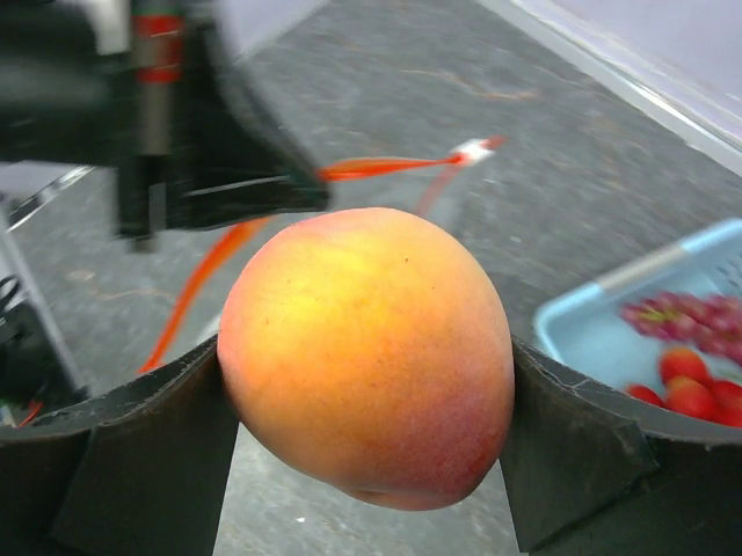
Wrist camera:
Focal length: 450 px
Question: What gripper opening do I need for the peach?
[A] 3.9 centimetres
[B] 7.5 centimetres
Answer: B

